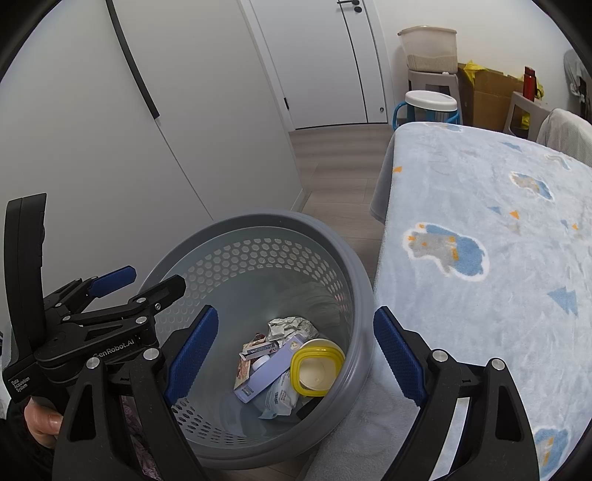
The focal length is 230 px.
ok so the point at (348, 84) and the point at (430, 105), which one is further away from the camera in this shot
It would be the point at (348, 84).
Depth ordering question: the point at (151, 231) in front of the point at (280, 86) relative to the camera? (yes/no)
Yes.
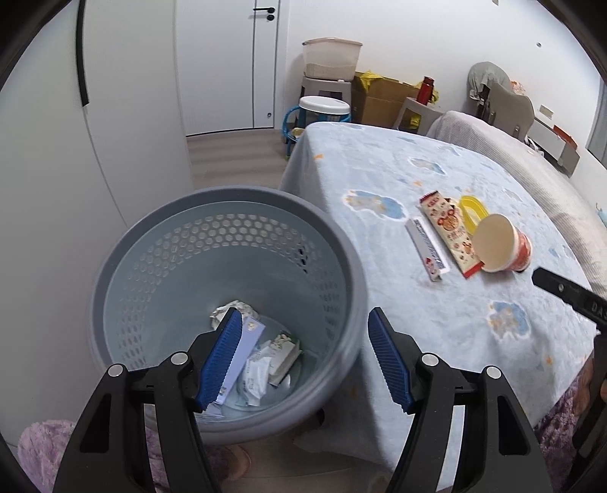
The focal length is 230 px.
ok so the point at (480, 295) and the point at (213, 111), which one is further away from the camera in this shot
It would be the point at (213, 111).
Depth ordering question: the point at (156, 101) in front of the point at (182, 347) relative to the camera? (yes/no)
No.
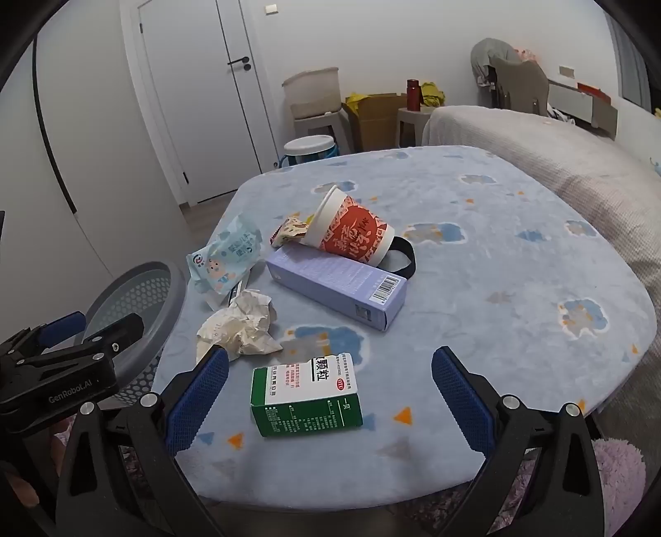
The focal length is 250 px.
ok so the point at (511, 179) and the point at (294, 481), which one is further away from the camera in this shot
It would be the point at (511, 179).
Depth ordering question: the point at (322, 377) in front of the point at (247, 270) relative to the camera? (yes/no)
Yes.
